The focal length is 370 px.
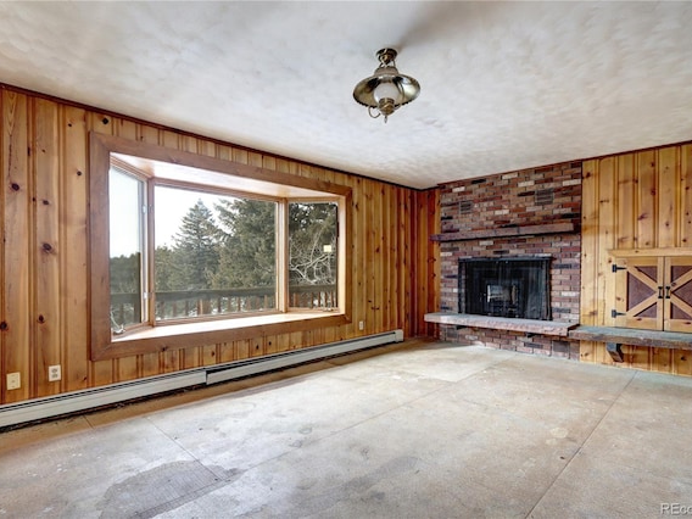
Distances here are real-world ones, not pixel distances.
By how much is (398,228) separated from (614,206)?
2.77m

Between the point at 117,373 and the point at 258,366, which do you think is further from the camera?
the point at 258,366

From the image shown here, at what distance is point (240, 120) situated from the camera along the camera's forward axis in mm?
3268

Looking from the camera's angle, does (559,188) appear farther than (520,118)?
Yes

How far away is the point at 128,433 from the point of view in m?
2.59

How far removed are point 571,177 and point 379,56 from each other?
11.6 feet

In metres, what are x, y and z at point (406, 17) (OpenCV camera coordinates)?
(0.31, -1.26, 1.92)

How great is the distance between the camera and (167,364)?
3.43 meters

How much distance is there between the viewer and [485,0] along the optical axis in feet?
5.95

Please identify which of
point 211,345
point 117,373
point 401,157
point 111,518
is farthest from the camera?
point 401,157

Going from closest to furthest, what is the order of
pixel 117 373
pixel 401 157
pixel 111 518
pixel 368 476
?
1. pixel 111 518
2. pixel 368 476
3. pixel 117 373
4. pixel 401 157

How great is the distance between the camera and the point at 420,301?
6120mm

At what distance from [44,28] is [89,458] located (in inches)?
97.3

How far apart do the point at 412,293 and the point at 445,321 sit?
36.1 inches

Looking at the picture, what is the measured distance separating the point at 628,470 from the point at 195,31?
3456mm

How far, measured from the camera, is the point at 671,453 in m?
2.26

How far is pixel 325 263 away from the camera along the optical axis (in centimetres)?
512

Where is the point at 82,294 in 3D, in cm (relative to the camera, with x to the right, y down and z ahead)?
(-210, 28, 296)

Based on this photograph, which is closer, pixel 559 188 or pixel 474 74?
pixel 474 74

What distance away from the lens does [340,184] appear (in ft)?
16.3

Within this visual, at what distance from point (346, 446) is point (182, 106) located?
2.85 m

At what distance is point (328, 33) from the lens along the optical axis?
2.06m

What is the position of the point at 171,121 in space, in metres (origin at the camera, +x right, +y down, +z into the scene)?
(-1.55, -1.23, 3.30)
